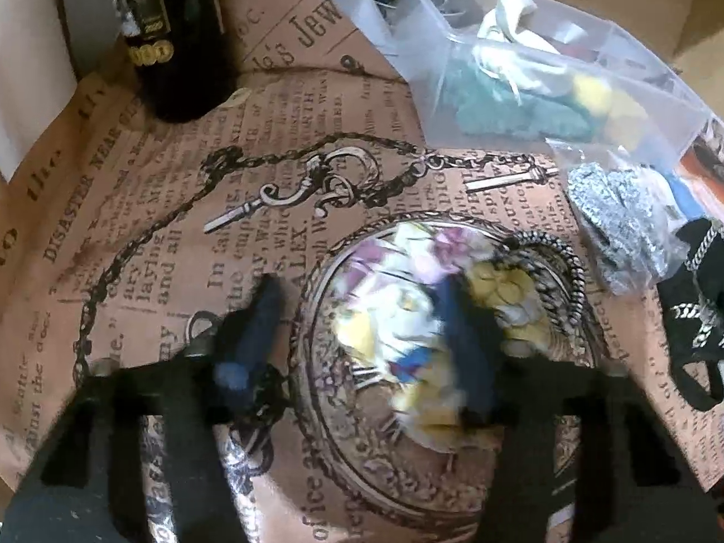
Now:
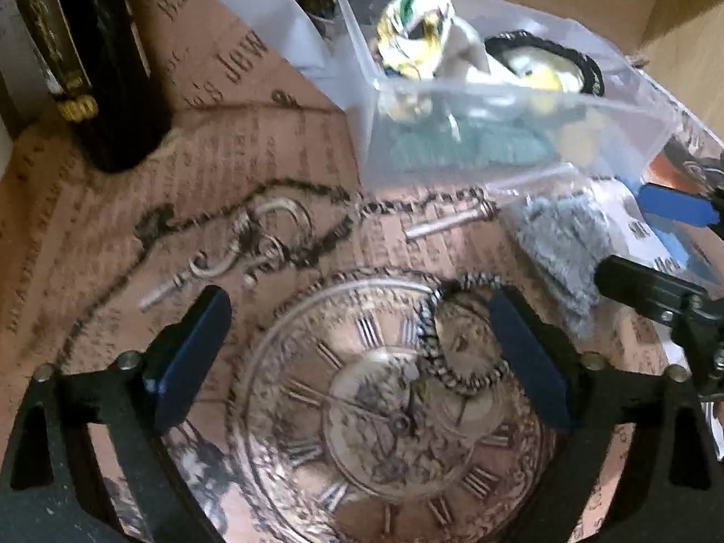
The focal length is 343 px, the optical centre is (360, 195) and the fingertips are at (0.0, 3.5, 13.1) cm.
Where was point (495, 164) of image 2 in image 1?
[544, 136]
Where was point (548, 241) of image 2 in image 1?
[595, 199]
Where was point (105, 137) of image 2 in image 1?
[176, 82]
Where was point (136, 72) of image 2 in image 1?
[213, 27]
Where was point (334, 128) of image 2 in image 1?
[397, 95]
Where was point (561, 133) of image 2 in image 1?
[603, 115]
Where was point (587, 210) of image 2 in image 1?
[634, 183]
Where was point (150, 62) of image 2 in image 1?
[224, 22]
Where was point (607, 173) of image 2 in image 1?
[643, 161]
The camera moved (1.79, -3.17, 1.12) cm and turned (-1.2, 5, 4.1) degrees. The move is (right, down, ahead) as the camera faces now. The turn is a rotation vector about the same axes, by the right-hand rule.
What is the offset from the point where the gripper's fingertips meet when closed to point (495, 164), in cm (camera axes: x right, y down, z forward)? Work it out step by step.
Same point in image 1: (544, 136)
Lens distortion: too large to triangulate
Estimated depth ≈ 18.7 cm
Right of the camera ≈ 7.8 cm
Down from the camera ≈ -1.8 cm
Offset = (right, down, depth) - fingertips = (7.8, -1.8, 18.7) - (0.0, 3.5, 13.1) = (7.8, -5.3, 5.6) cm
Is that point where the fingertips would close? no
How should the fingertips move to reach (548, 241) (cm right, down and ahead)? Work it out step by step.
Same point in image 1: (595, 199)
Lens distortion: too large to triangulate
Estimated depth ≈ 15.1 cm
Right of the camera ≈ 9.3 cm
Down from the camera ≈ 2.3 cm
Offset = (right, down, depth) - fingertips = (9.3, 2.3, 15.1) - (0.0, 3.5, 13.1) = (9.3, -1.2, 2.0) cm
Is that point where the fingertips would close? no
